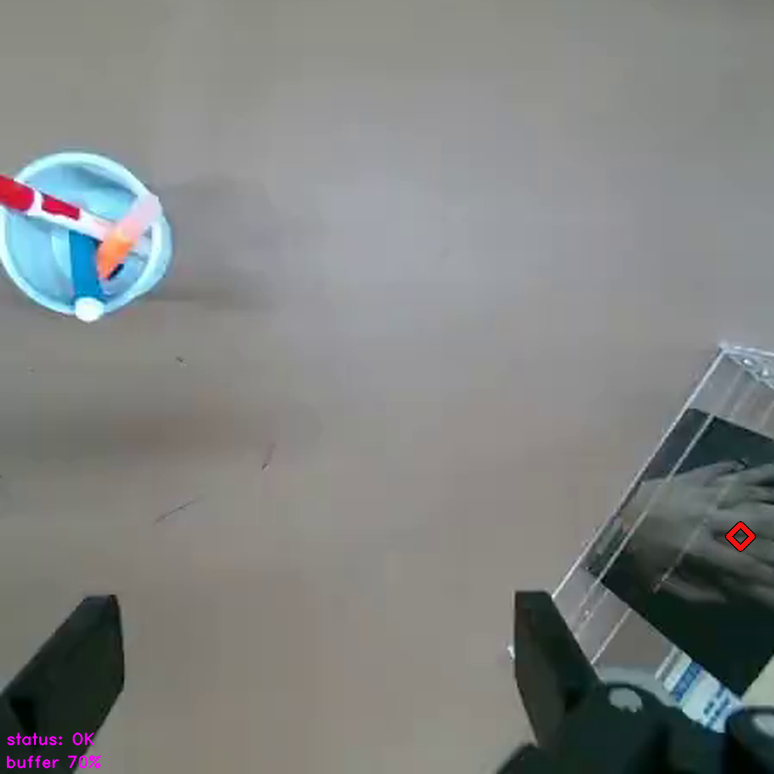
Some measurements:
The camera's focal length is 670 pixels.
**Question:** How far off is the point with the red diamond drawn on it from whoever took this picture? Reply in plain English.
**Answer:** Estimated at 46.5 cm.

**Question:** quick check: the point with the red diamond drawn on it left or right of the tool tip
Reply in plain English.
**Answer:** right

